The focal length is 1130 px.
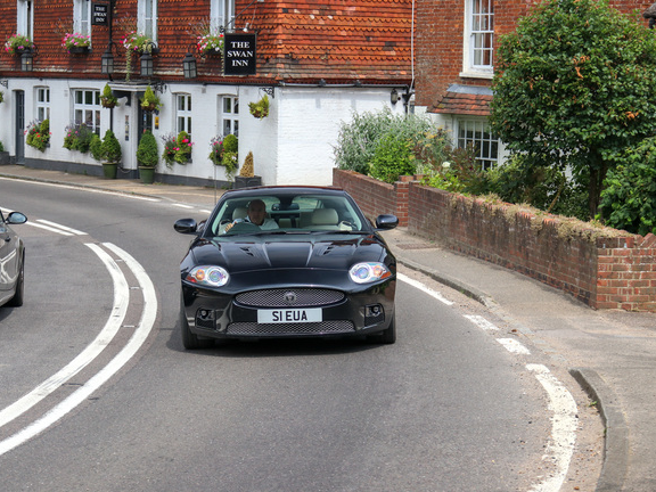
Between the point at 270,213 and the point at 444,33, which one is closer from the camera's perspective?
the point at 270,213

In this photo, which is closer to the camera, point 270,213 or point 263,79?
point 270,213

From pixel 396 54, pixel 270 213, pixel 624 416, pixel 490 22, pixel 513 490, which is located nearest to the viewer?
pixel 513 490

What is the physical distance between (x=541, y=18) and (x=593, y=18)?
2.60 ft

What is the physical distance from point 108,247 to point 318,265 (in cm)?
1015

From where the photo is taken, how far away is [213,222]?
1109cm

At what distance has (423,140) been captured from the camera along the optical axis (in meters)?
24.8

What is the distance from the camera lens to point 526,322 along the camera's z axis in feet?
38.1

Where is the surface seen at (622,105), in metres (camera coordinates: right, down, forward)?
(4.45, -2.13, 17.10)

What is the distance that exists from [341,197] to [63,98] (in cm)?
3055

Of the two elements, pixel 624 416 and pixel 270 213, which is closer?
pixel 624 416

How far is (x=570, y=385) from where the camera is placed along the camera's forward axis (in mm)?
8766

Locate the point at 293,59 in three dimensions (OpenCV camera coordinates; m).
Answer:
(-0.95, -5.10, 30.87)

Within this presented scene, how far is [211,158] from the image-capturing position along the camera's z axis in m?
32.9

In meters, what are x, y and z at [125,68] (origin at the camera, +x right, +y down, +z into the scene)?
(-6.60, -5.78, 36.74)

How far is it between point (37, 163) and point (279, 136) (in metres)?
14.7

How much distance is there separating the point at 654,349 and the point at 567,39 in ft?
26.9

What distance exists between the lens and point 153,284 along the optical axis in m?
14.8

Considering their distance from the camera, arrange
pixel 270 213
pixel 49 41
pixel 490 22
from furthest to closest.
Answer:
1. pixel 49 41
2. pixel 490 22
3. pixel 270 213

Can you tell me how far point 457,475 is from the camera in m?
6.37

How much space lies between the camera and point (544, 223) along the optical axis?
14.0m

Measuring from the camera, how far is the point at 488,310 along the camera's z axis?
41.3 feet

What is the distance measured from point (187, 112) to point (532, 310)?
23573 millimetres
